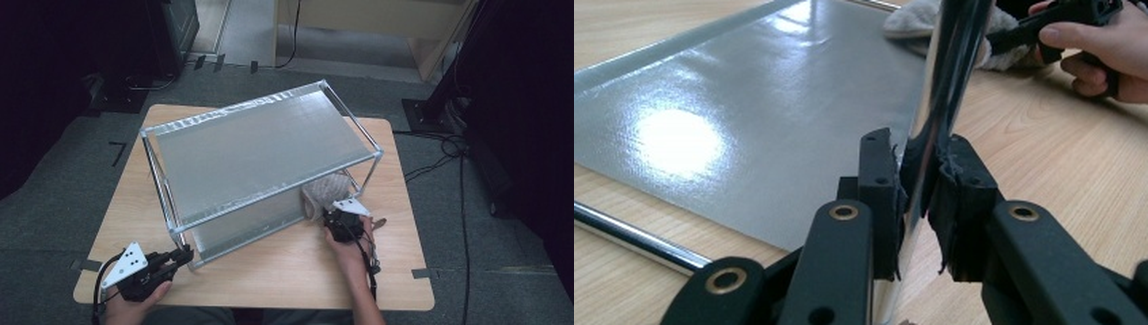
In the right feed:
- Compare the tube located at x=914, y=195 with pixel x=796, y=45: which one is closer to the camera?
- The tube located at x=914, y=195.
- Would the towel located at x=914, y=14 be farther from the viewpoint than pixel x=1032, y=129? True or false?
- True.
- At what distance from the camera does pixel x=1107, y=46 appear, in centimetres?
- 30.3 cm.
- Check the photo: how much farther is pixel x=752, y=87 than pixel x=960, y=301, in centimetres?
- 13.0 cm.
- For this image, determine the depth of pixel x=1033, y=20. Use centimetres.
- 33.6 cm.
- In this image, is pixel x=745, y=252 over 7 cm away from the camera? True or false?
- True.
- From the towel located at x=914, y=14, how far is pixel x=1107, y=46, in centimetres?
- 20.1 cm.
